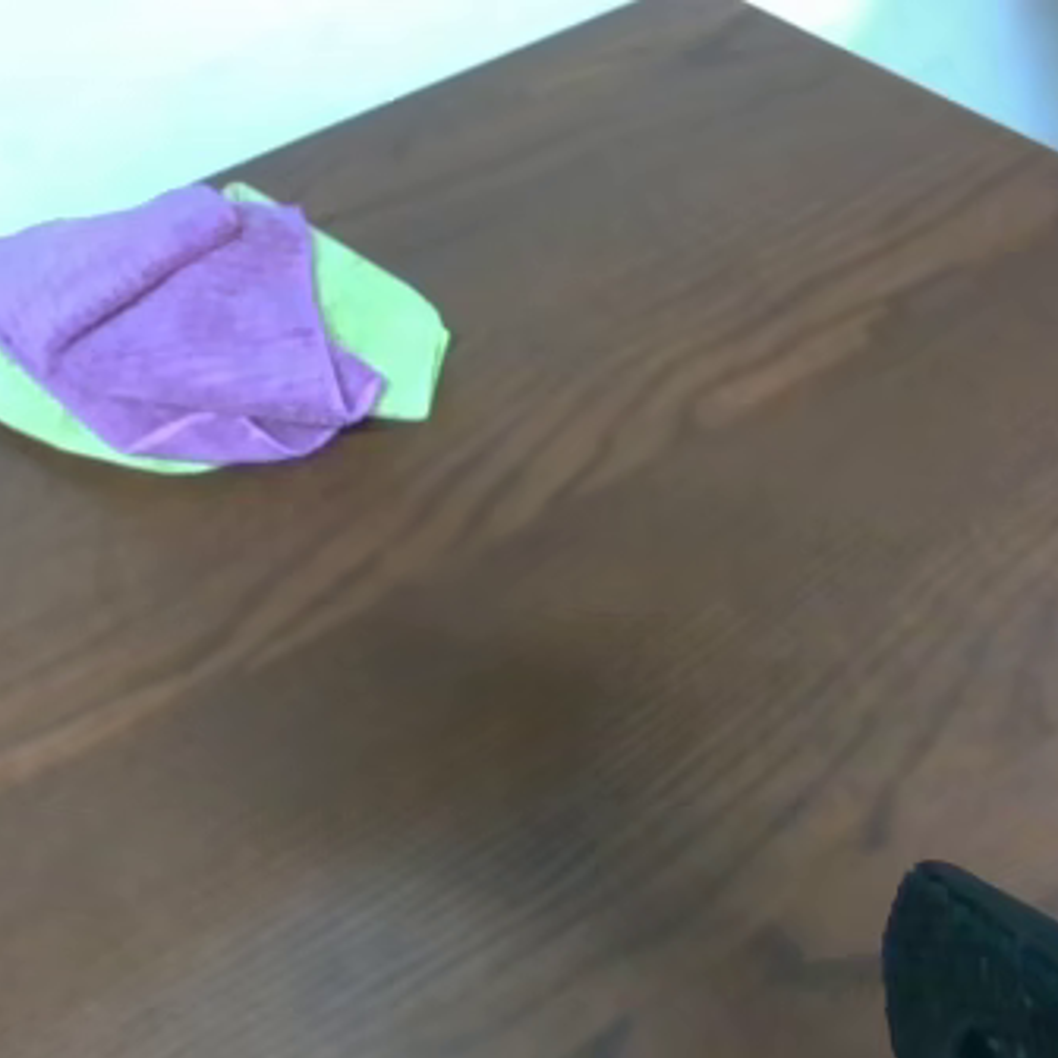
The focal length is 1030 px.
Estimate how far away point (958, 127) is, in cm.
56.5
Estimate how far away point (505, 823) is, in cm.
35.6
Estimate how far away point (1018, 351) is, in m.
0.457
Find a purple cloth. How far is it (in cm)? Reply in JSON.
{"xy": [146, 303], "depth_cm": 45.2}
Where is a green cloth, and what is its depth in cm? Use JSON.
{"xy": [382, 319], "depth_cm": 48.5}
